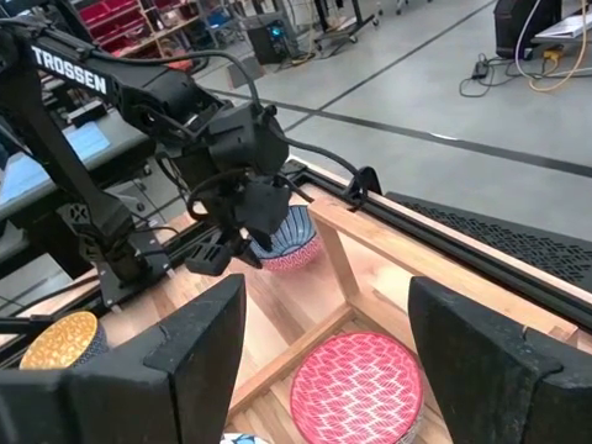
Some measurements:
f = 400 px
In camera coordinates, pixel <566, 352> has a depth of 6.5 cm.
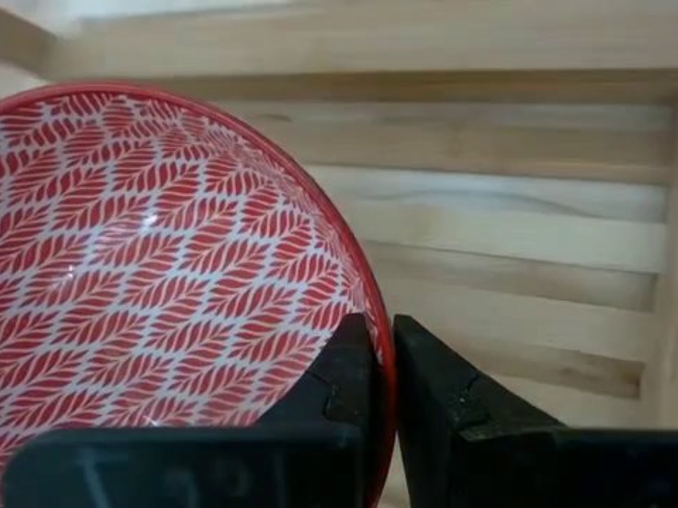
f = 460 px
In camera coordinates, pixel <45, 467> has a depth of 3.4 cm.
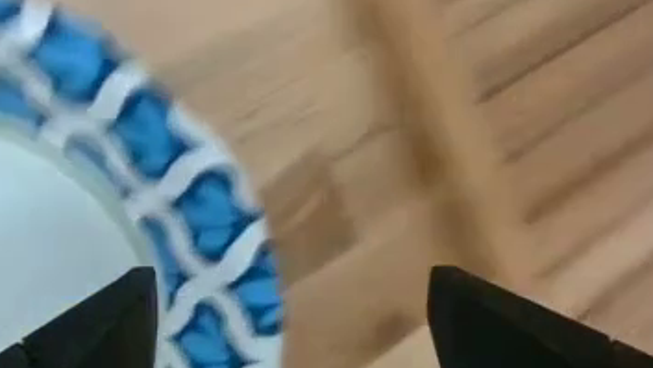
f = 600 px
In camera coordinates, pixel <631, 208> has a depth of 27.7 cm.
